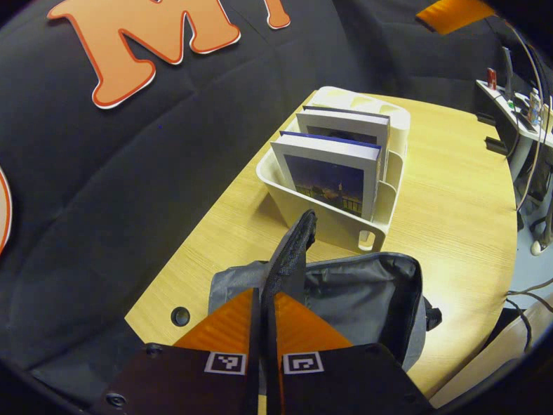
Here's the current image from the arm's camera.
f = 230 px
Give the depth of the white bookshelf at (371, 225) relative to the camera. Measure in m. 0.323
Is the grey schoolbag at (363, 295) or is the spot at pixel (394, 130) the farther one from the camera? spot at pixel (394, 130)
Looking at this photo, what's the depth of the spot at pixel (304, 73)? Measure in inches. 26.8
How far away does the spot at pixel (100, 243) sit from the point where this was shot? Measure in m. 0.332
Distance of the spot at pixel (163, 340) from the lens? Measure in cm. 39.5
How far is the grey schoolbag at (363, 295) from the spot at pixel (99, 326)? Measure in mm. 628
